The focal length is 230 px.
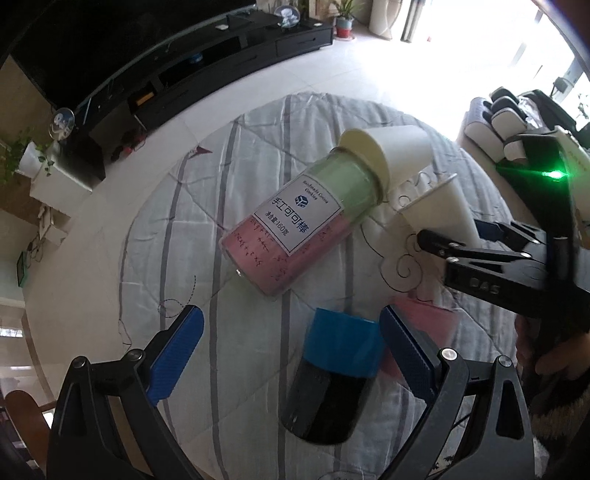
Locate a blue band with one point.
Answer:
(342, 343)

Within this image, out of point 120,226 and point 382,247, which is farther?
point 120,226

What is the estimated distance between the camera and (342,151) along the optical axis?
0.183 meters

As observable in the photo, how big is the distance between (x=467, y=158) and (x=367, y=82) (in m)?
1.447

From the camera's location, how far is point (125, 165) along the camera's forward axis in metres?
1.141

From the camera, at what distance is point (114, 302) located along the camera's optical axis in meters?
0.936

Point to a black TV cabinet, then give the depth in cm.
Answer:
[207, 74], 107.1 cm

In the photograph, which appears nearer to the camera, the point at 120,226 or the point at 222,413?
the point at 222,413

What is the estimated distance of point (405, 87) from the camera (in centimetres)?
123.8

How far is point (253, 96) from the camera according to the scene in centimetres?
121.5

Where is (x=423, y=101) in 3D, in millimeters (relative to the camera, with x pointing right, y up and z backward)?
(976, 1032, -1204)

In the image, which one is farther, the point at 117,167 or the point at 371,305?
the point at 117,167

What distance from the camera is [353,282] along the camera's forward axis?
21.2 cm

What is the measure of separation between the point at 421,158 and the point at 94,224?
5.374 ft

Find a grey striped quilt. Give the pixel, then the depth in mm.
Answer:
[221, 222], 231 mm

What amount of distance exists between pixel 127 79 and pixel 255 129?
1.409 meters

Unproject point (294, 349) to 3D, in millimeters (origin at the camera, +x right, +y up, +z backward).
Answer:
(5, -101, -199)

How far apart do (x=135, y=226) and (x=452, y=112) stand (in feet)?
6.475

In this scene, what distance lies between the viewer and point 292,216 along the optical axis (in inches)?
6.36

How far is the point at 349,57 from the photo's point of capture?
133.2 cm
